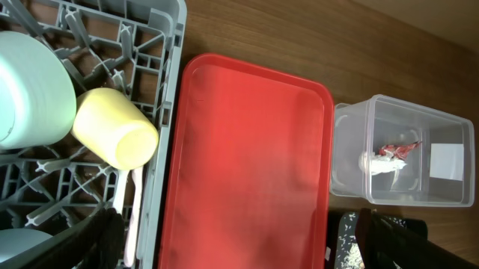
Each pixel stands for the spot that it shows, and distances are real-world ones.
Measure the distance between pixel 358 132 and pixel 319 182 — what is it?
4.78 inches

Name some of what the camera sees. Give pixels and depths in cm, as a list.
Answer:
- white utensil (134,216): 31.5 cm
- yellow cup (116,130): 23.3 cm
- mint-green bowl (30,90): 21.0 cm

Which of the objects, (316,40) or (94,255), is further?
(316,40)

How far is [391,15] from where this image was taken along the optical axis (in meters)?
0.584

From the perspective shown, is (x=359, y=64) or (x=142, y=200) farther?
(x=359, y=64)

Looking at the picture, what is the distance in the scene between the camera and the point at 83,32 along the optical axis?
286 millimetres

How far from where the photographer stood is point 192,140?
0.380 meters

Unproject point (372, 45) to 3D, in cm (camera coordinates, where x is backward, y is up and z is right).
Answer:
(-55.5, 20.9, 30.5)

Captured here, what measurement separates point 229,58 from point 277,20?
5.58 inches

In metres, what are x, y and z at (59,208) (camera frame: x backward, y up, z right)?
(-0.285, -0.087, -0.215)

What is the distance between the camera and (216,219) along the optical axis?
0.387 metres

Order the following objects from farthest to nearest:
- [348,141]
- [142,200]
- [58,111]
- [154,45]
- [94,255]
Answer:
[348,141], [154,45], [142,200], [58,111], [94,255]

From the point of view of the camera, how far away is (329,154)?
1.530ft

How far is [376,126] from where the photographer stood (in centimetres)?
53.5

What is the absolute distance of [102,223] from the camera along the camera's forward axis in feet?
0.270

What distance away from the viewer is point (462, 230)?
2.161ft

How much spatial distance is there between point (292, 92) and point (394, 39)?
1.138 feet

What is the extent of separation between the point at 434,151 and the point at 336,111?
11.57 inches
